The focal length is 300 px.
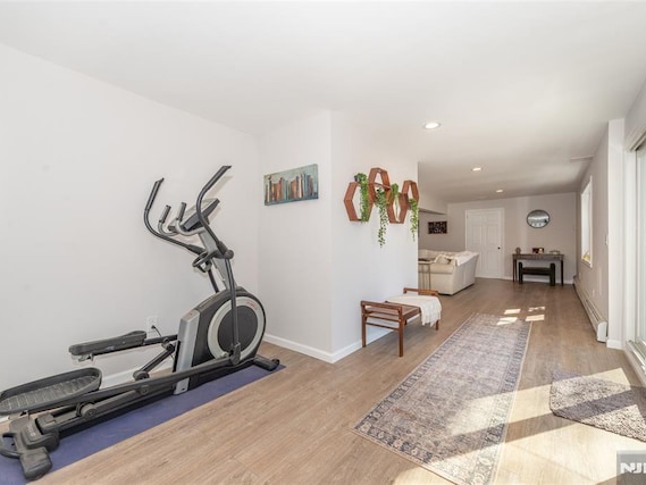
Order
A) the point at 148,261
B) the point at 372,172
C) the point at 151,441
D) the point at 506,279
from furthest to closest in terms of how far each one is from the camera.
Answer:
the point at 506,279
the point at 372,172
the point at 148,261
the point at 151,441

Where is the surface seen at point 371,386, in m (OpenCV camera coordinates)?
(0.38, 1.12, 2.36)

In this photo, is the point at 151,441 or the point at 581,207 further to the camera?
the point at 581,207

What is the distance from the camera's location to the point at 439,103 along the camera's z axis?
2681mm

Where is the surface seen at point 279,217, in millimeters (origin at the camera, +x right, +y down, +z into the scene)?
(-467, -271, 3307)

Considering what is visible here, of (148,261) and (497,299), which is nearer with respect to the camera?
(148,261)

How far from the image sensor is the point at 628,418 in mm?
1854

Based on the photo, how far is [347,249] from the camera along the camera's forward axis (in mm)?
3050

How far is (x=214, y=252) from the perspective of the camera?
2393 mm

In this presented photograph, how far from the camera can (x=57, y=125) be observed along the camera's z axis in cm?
217

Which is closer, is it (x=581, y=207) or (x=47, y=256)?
(x=47, y=256)

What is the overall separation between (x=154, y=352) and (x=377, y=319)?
2193mm

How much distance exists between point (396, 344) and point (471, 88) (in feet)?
8.27

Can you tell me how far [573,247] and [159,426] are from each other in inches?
361

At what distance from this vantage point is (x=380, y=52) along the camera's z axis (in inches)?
76.9

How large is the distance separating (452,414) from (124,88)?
3.42 metres

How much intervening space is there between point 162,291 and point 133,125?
143cm

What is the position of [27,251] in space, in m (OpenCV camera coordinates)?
(-1.97, 0.06, 2.05)

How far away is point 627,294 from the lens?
9.22 feet

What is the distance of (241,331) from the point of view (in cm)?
253

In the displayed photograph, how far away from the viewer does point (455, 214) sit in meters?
9.16

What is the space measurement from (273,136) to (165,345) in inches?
90.7

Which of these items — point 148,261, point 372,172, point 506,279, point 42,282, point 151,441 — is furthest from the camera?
point 506,279
